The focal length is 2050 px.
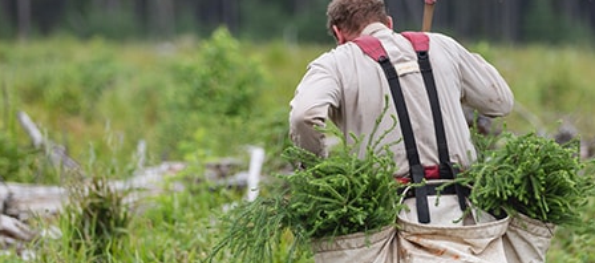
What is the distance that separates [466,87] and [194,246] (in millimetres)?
4038

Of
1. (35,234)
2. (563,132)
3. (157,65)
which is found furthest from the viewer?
(157,65)

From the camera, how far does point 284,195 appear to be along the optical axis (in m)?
8.55

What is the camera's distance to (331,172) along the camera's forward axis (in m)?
8.27

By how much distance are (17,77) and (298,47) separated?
47.3 feet

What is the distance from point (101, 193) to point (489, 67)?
4192 millimetres

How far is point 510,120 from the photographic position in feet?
78.5

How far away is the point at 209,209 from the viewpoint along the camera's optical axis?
14.4 meters

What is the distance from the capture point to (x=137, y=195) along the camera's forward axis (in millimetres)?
14564

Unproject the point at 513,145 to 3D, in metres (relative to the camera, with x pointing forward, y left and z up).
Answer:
(8.40, -0.89, -0.06)

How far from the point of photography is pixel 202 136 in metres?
18.6

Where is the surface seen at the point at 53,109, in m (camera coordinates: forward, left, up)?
(24.96, 2.95, 0.27)

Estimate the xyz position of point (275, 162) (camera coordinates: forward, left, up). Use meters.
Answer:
(17.26, 0.18, -0.26)

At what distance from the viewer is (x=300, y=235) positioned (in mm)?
8348

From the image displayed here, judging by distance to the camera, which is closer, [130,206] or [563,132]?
[130,206]

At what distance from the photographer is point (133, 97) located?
2771 centimetres

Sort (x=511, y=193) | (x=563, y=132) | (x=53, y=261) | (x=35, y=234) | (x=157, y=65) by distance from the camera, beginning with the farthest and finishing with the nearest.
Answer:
(x=157, y=65)
(x=563, y=132)
(x=35, y=234)
(x=53, y=261)
(x=511, y=193)

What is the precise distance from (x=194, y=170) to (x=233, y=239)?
6571 millimetres

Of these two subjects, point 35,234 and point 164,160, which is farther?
point 164,160

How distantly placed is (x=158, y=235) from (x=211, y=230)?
39cm

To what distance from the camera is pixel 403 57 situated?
336 inches

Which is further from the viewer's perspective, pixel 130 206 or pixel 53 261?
pixel 130 206

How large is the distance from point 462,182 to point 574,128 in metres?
13.7
